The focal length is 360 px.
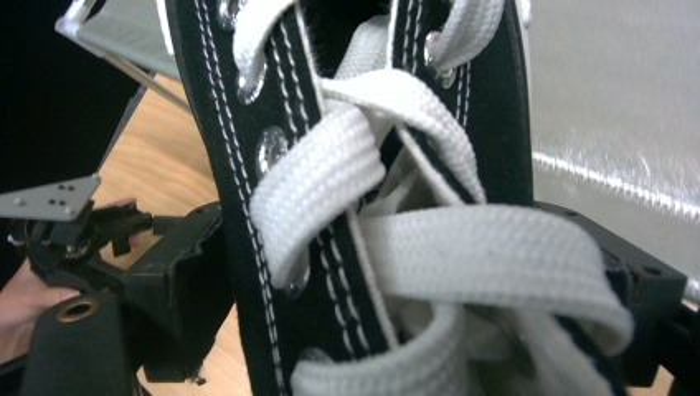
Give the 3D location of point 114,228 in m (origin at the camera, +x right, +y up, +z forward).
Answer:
(-0.246, -0.032, 0.373)

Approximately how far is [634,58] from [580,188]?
12.9 cm

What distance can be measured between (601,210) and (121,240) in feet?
1.507

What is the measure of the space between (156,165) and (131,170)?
46 millimetres

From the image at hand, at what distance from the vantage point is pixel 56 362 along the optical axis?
0.167 ft

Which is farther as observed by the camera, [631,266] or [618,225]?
[618,225]

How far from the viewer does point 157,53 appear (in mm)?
240

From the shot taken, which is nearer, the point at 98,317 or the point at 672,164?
the point at 98,317

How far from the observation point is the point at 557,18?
1.133ft

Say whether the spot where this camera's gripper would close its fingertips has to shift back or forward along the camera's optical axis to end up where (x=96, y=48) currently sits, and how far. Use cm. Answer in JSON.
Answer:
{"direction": "forward", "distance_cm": 16.0}

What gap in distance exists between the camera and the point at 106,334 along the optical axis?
0.056 m

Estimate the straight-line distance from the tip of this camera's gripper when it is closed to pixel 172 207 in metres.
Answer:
0.417

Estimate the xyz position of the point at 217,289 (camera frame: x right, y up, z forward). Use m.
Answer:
(-0.028, -0.020, 0.077)

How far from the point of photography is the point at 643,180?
291 millimetres

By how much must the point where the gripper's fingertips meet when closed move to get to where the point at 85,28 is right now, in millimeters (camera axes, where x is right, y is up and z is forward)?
(-213, 137, 163)

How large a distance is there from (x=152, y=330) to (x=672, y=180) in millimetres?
369

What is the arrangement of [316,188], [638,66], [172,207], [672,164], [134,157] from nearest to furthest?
[316,188]
[672,164]
[638,66]
[172,207]
[134,157]

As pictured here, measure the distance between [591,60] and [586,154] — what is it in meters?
0.092

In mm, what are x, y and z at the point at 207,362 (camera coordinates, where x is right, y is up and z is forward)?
(-153, -177, 383)

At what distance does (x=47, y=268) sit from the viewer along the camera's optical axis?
31.7 centimetres

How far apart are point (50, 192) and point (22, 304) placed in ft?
0.367

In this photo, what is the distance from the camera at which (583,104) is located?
0.320m

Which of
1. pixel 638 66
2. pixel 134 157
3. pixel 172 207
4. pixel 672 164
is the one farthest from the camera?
pixel 134 157

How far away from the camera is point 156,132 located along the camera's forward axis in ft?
1.645

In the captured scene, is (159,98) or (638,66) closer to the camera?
(638,66)

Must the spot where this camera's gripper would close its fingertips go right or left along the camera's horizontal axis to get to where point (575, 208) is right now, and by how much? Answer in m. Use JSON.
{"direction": "right", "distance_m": 0.183}

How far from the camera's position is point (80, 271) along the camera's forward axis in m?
0.323
